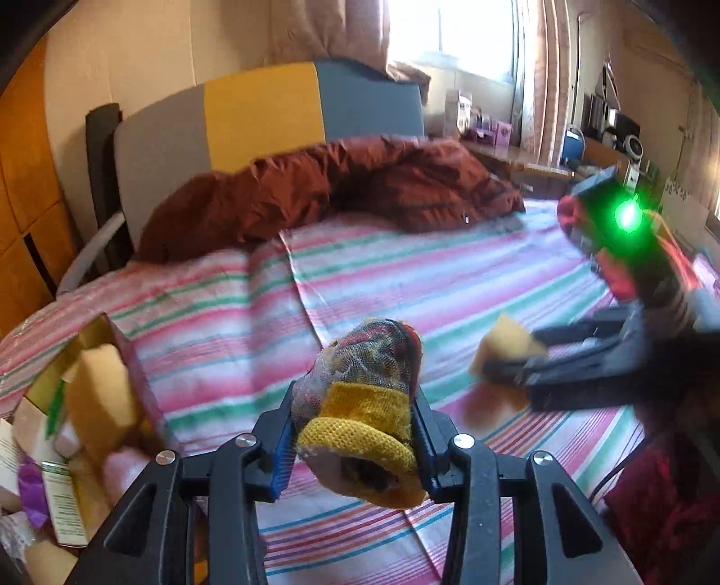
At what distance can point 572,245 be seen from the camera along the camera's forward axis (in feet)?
1.27

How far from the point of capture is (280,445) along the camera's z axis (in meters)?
0.08

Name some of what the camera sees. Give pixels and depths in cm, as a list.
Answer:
- squishy scrubber [365, 405]: 8.5 cm

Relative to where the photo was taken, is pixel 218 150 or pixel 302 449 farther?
pixel 218 150

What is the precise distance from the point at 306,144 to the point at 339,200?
0.52 metres

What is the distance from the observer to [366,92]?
0.71 metres

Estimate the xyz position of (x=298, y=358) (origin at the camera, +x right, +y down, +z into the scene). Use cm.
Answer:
(-4.6, 3.6, 22.5)

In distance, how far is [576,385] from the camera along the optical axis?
0.09 metres

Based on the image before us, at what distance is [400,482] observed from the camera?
0.08 metres

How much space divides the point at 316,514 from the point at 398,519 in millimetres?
50

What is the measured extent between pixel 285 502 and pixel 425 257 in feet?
0.99

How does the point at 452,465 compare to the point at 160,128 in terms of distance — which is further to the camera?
the point at 160,128

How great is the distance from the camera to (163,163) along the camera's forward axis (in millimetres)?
649

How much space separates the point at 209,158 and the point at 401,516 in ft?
3.18

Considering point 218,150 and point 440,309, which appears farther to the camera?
point 218,150

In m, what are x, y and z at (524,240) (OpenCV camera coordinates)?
(0.277, -0.121, 0.380)

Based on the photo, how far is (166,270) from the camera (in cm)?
32.9

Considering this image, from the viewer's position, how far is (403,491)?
0.08 m
